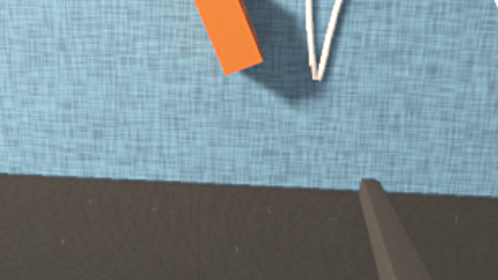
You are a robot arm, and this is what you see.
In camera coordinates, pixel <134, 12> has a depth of thirteen inches.
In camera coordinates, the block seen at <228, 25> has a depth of twelve inches.
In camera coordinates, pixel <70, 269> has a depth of fifty-three inches.
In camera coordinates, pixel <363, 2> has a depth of twelve inches.
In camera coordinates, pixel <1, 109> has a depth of thirteen inches.
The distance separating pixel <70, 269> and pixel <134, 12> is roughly forty-five inches.
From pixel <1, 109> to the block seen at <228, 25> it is six inches.
